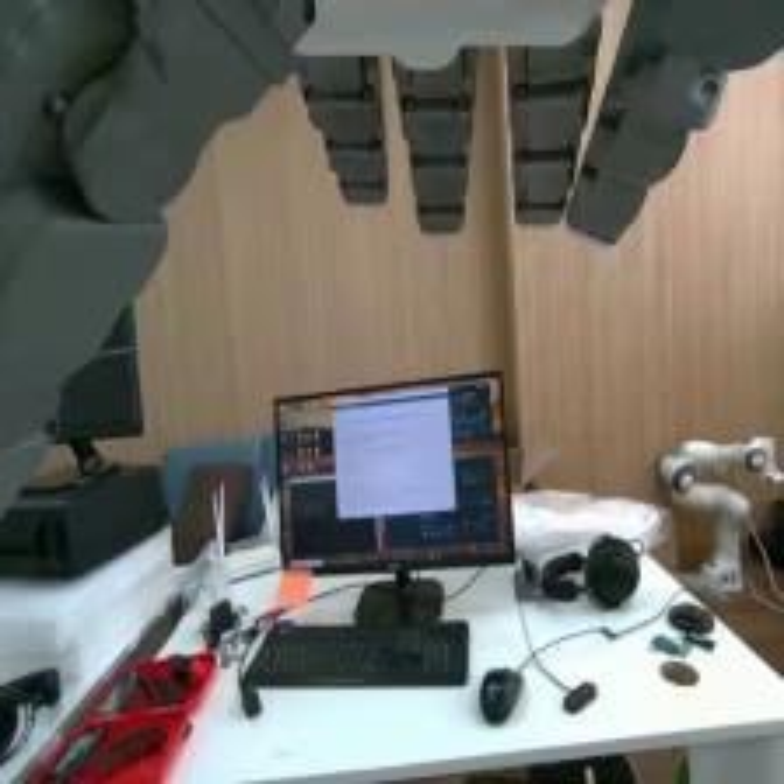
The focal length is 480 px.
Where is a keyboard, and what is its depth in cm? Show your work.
Pixel: (428, 656)
Endpoints: (260, 654), (467, 654)
Span in pixels = 467 - 260 = 207 px
Real span ≈ 42.5 cm
Distance from the camera = focal length · real span / span in pixels = 480 · 42.5 / 207 = 98.6 cm
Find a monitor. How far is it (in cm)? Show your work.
Pixel: (411, 477)
Endpoints: (282, 508), (509, 492)
Span in pixels = √((509 - 282)² + (508 - 492)²) = 228 px
Real span ≈ 52.3 cm
Distance from the camera = focal length · real span / span in pixels = 480 · 52.3 / 228 = 110.1 cm
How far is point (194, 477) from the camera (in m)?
2.544
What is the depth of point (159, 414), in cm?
268.0
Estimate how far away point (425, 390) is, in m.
1.087
